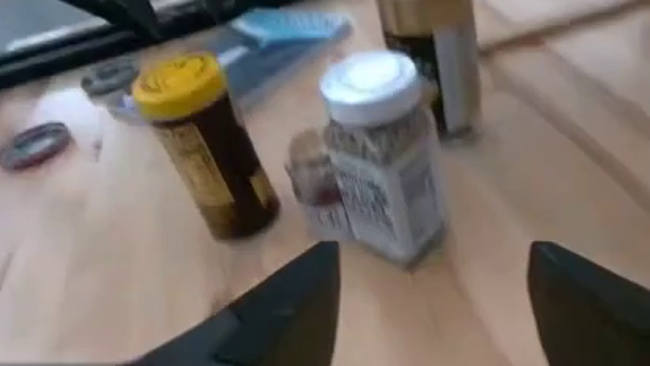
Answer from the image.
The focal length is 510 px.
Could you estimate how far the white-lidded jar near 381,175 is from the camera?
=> about 23.9 cm
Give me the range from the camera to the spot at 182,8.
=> about 65.6 cm
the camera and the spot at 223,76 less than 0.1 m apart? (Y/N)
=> N
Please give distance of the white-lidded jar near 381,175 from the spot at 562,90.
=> about 21.4 cm
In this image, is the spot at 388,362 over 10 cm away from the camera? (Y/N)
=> Y
